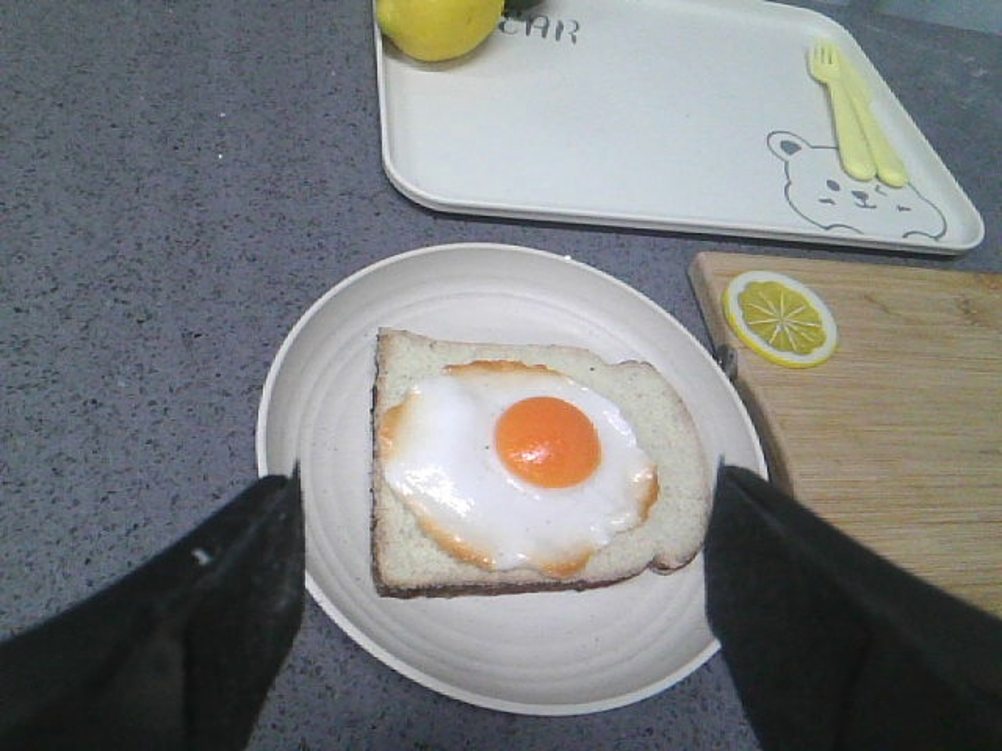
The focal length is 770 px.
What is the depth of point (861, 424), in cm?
35.5
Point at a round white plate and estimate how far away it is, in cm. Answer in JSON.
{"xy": [555, 653], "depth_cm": 26.9}
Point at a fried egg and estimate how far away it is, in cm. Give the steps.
Position in the image: (520, 468)
Opposite edges: (444, 370), (589, 558)
Apparent span = √((589 - 444)² + (558 - 370)²) = 237 px
True span ≈ 9.0 cm
Distance from the camera = focal length · true span / apparent span = 770 · 9.0 / 237 = 29.2 cm
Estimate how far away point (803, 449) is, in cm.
33.8
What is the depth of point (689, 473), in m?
0.312
